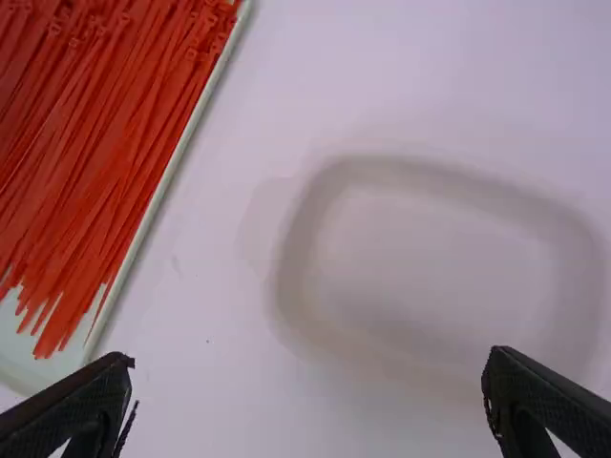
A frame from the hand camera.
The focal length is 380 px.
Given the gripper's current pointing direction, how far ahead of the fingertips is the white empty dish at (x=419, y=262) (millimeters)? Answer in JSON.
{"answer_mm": 150}
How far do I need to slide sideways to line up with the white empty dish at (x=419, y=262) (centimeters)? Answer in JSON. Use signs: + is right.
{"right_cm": 7.5}
